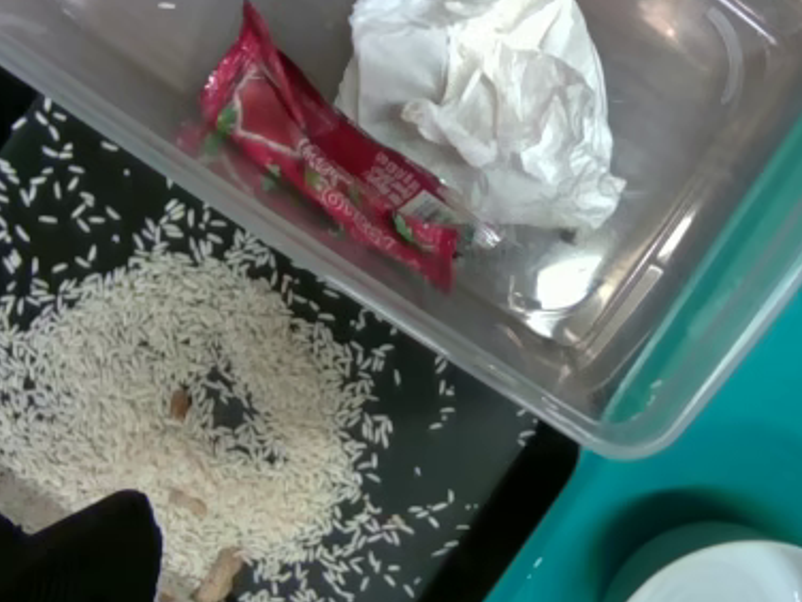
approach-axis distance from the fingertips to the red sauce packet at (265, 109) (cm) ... 19
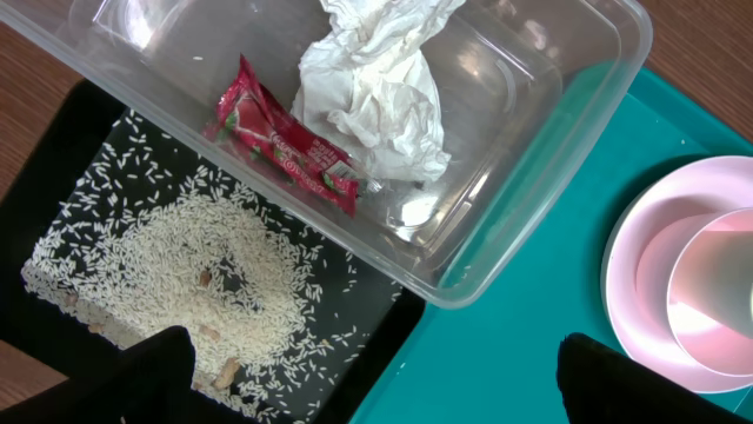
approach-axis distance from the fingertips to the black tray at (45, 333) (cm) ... 14
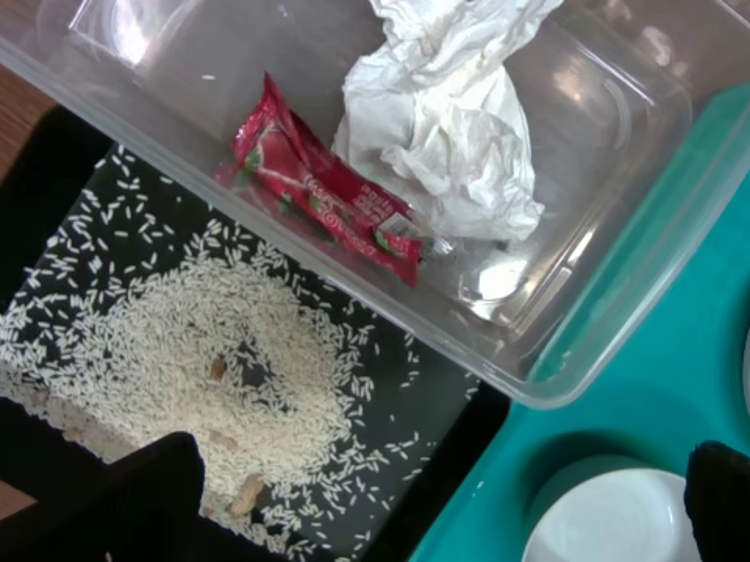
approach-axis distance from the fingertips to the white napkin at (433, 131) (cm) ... 19
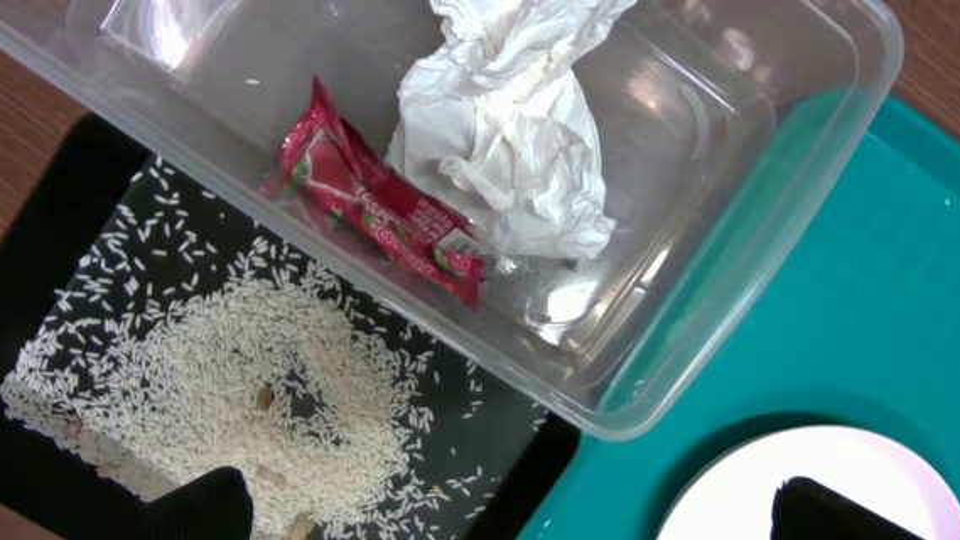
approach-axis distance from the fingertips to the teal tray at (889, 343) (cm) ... 20
